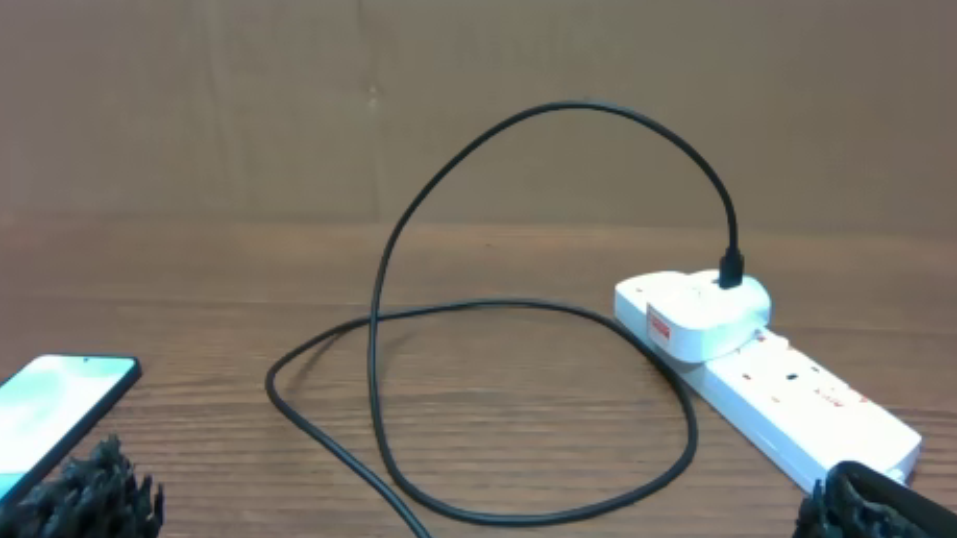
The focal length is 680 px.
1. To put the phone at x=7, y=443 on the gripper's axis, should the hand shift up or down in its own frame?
Down.
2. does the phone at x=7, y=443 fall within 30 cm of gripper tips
No.
